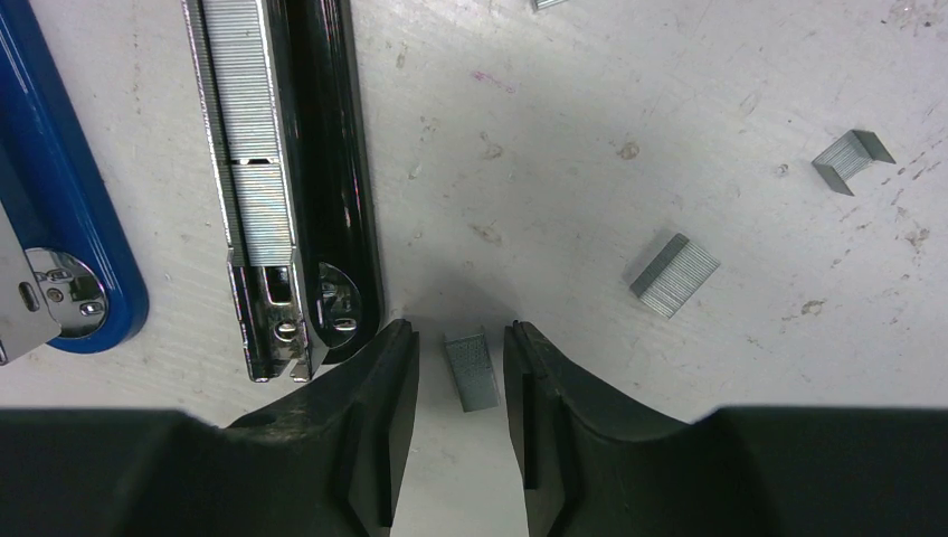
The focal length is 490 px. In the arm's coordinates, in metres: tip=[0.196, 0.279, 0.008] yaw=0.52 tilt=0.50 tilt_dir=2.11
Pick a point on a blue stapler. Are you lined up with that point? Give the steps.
Blue stapler: pixel (74, 297)
Spot straight below the gripper: (460, 325)
Offset right in the picture ≈ -0.108 m
Offset up in the picture ≈ 0.015 m
Picture right, in the arm's axes = (cos(yaw), sin(yaw)) = (cos(0.52), sin(0.52)) = (0.868, 0.497)
Picture up, in the arm's axes = (-sin(yaw), cos(yaw)) = (-0.497, 0.868)
Move = offset right × picture right + offset up × picture up = -0.108 × (0.868, 0.497) + 0.015 × (-0.497, 0.868) = (-0.101, -0.041) m
Target = tip + move = (0.196, 0.279) + (-0.101, -0.041) = (0.095, 0.238) m
Length of the move = √((-0.101)² + (-0.041)²) = 0.109 m
Lined up (within 0.02 m)? 0.109 ≥ 0.02, so no
